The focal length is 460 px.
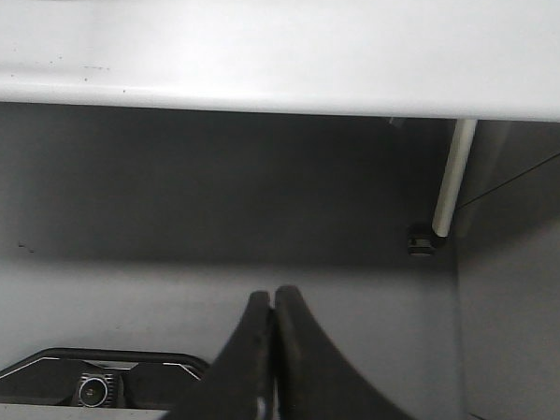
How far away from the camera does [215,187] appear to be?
43.21 inches

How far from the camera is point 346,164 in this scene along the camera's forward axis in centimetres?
112.6

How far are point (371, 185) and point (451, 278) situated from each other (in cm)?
27.9

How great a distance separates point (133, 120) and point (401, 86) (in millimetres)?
889

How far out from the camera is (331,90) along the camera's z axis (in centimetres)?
37.7

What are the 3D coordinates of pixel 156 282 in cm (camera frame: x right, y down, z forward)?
(-27.7, 16.3, 103.0)

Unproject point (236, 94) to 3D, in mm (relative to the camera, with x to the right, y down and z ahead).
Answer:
(-35, -95, 375)

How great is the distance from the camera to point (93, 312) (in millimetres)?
1006

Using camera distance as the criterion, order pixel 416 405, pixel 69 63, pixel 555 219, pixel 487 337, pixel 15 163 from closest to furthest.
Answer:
pixel 69 63
pixel 555 219
pixel 487 337
pixel 416 405
pixel 15 163

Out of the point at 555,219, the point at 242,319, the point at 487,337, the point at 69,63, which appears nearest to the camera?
the point at 242,319

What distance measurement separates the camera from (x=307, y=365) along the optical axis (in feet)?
0.26

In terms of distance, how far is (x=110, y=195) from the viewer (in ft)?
3.55

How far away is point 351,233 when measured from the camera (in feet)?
3.56

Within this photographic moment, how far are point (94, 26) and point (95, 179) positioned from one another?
76.5 centimetres

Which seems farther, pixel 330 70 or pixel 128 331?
pixel 128 331

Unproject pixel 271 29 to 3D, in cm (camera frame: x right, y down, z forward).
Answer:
(-0.7, -15.4, 38.9)

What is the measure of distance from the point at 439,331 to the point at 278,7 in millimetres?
856

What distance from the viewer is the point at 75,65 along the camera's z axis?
0.38 m

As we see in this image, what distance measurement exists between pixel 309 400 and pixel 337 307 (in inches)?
39.13

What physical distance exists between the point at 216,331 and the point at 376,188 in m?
0.50

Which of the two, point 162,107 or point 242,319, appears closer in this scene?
point 242,319

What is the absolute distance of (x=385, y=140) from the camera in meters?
1.14

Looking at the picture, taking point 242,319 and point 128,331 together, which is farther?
point 128,331
